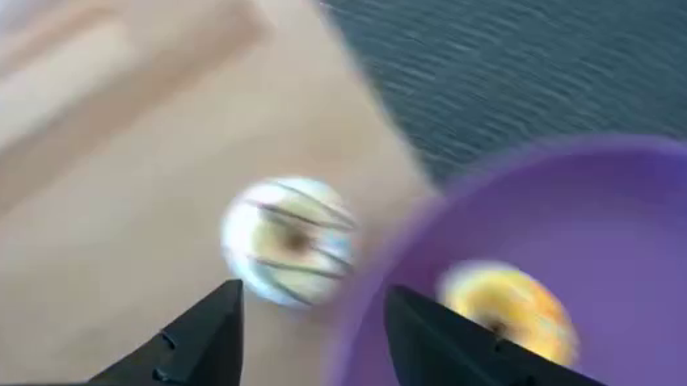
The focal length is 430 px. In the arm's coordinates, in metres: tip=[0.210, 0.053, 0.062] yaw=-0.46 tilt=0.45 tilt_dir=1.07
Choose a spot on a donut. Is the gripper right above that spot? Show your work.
Donut: at (287, 222)
Spot straight below the gripper: (304, 290)
Error right in the image ≈ -0.007 m
Error up in the image ≈ 0.028 m
Image right, in the arm's axes = (cos(yaw), sin(yaw)) = (cos(-0.46), sin(-0.46)) = (0.896, -0.444)
Image up, in the arm's axes = (-sin(yaw), cos(yaw)) = (0.444, 0.896)
Move = error right × image right + error up × image up = -0.007 × (0.896, -0.444) + 0.028 × (0.444, 0.896) = (0.006, 0.028) m
Target = tip + move = (0.210, 0.053) + (0.006, 0.028) = (0.216, 0.081) m
Distance to move = √(0.006² + 0.028²) = 0.029 m
Lined up (within 0.02 m)? 0.029 ≥ 0.02, so no
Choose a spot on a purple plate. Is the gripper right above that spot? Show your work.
Purple plate: at (582, 214)
Spot straight below the gripper: (304, 290)
Error right in the image ≈ 0.111 m
Error up in the image ≈ 0.030 m
Image right, in the arm's axes = (cos(yaw), sin(yaw)) = (cos(-0.46), sin(-0.46)) = (0.896, -0.444)
Image up, in the arm's axes = (-sin(yaw), cos(yaw)) = (0.444, 0.896)
Move = error right × image right + error up × image up = 0.111 × (0.896, -0.444) + 0.030 × (0.444, 0.896) = (0.113, -0.022) m
Target = tip + move = (0.210, 0.053) + (0.113, -0.022) = (0.323, 0.031) m
Distance to move = √(0.113² + (-0.022)²) = 0.115 m
Lined up (within 0.02 m)? 0.115 ≥ 0.02, so no
